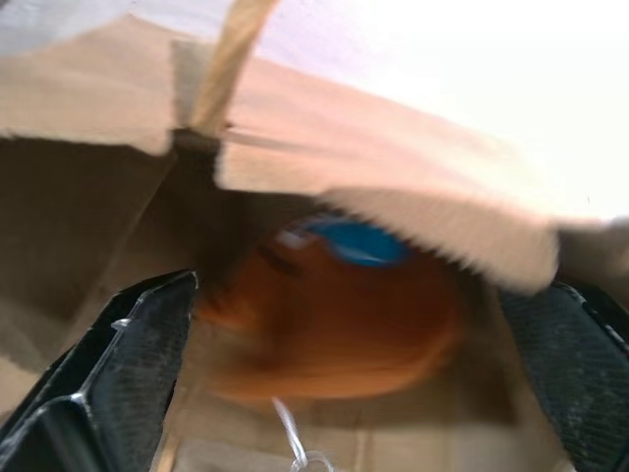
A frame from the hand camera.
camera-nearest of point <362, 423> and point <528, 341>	point <528, 341>
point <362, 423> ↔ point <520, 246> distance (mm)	74
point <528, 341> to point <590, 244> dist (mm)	24
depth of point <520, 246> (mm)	75
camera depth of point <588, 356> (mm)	67
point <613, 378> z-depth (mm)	63
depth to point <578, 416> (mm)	70
